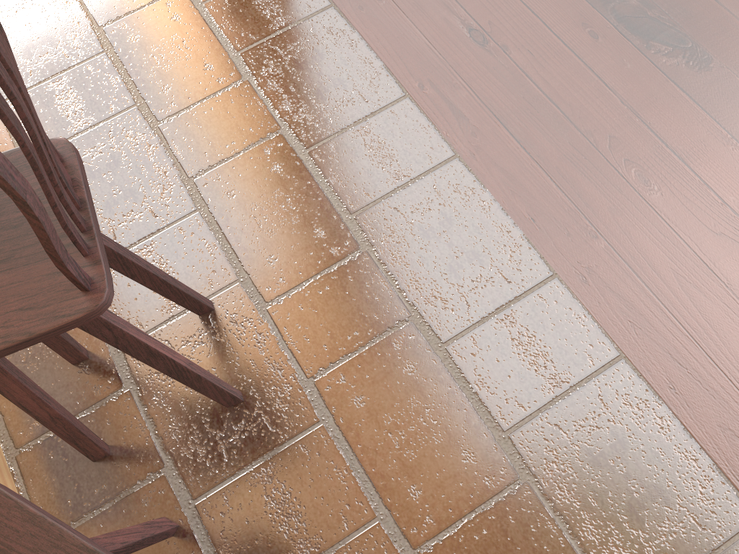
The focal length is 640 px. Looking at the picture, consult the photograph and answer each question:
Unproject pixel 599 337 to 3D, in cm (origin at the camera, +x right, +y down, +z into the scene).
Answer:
(66, 18, 185)

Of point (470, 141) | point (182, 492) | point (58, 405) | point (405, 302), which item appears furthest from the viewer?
point (470, 141)

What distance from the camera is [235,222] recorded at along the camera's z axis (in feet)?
6.82

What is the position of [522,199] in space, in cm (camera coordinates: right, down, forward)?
(49, -25, 204)

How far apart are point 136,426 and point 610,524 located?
1.32 metres

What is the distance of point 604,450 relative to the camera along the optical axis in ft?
5.66

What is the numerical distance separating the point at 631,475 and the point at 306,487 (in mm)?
867

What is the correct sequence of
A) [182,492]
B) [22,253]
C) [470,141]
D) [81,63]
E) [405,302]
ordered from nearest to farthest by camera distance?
[22,253] → [182,492] → [405,302] → [470,141] → [81,63]

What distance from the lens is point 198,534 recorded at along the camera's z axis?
1708mm

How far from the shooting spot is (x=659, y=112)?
7.02 feet

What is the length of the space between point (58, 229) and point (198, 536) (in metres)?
0.98

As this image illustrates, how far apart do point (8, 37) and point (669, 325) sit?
8.44 feet

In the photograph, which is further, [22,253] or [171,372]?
[171,372]

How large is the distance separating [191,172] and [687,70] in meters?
1.73

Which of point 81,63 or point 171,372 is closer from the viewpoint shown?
point 171,372

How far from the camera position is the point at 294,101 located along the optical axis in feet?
7.40

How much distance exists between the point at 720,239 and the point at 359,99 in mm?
1251

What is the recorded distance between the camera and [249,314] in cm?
195

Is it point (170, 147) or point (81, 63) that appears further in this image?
point (81, 63)

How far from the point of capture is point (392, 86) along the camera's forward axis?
2.26 m

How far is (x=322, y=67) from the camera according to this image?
231 cm

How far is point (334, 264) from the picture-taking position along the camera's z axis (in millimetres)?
1997

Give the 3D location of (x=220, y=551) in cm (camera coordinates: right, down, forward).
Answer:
(-39, 72, 169)
